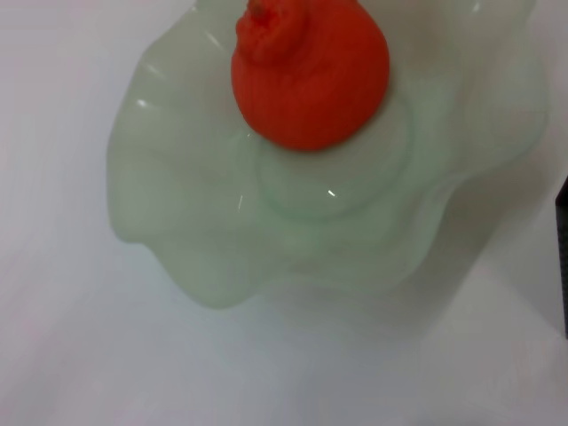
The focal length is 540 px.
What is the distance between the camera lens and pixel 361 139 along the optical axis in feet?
0.927

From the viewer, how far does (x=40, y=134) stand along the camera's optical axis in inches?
17.11

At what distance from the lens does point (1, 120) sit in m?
0.474

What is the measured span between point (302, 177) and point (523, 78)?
0.382 feet

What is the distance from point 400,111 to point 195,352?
0.162 meters

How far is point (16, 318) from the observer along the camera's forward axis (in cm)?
34.5

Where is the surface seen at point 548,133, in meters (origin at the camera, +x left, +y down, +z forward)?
(-0.116, -0.036, 0.244)

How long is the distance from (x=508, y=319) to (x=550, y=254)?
0.032 metres

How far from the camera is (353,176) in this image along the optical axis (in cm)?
27.6

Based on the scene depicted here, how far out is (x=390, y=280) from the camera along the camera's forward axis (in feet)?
0.805

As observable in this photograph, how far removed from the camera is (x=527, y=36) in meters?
0.261

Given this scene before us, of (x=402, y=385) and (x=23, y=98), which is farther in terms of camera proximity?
(x=23, y=98)

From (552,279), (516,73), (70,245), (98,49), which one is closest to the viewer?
(552,279)

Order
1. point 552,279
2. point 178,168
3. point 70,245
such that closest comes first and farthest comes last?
point 552,279, point 178,168, point 70,245

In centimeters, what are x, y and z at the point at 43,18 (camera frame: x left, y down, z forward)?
(24.0, -19.1, 52.9)

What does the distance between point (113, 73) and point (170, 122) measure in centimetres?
15.4

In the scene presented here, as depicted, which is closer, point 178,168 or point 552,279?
point 552,279

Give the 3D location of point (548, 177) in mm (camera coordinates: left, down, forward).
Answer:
(-112, -16, 235)

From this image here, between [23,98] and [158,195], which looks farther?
[23,98]

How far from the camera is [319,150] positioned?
11.50 inches

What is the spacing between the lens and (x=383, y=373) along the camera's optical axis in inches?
8.97

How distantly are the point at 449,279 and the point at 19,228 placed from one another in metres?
0.305

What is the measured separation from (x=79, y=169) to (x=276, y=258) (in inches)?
7.56
